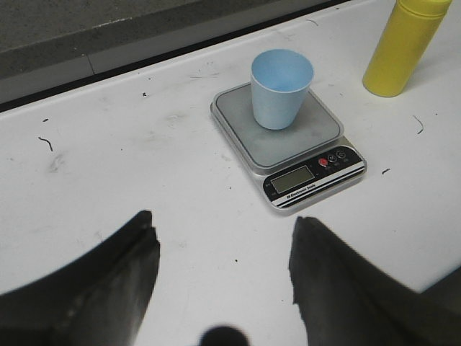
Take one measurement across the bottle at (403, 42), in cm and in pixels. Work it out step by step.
Physical size ≈ 6.0 cm
Opposite edges: (383, 32), (422, 52)
Apparent size = √((422 - 383)² + (52 - 32)²) = 44 px
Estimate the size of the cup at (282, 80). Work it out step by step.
Physical size ≈ 9.8 cm
Opposite edges: (282, 49), (282, 128)
Apparent size = 128 - 49 = 79 px
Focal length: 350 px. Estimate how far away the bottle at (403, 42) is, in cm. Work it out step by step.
Distance = focal length · physical size / apparent size = 350 · 6.0 / 44 = 47.7 cm
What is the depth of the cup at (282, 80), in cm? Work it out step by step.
Distance = focal length · physical size / apparent size = 350 · 9.8 / 79 = 43.4 cm
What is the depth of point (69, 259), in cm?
40.3
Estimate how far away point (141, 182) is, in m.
0.463
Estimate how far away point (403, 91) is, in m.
0.571
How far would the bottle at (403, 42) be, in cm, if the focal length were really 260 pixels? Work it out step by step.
Distance = focal length · physical size / apparent size = 260 · 6.0 / 44 = 35.5 cm
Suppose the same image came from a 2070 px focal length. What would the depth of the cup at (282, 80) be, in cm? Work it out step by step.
Distance = focal length · physical size / apparent size = 2070 · 9.8 / 79 = 256.8 cm
